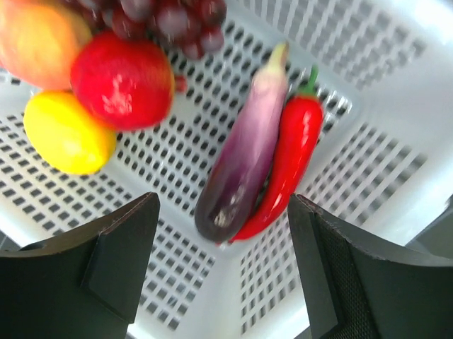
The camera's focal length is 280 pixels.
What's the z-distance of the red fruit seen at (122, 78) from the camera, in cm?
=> Along the camera's viewing axis, the red fruit seen at (122, 78) is 19.0 centimeters out.
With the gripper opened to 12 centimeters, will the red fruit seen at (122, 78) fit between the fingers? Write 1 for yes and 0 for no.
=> 1
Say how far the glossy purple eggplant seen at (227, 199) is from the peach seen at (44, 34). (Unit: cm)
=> The straight-line distance between the glossy purple eggplant seen at (227, 199) and the peach seen at (44, 34) is 17.8 centimeters.
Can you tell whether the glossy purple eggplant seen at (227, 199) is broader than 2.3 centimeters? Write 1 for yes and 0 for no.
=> 1
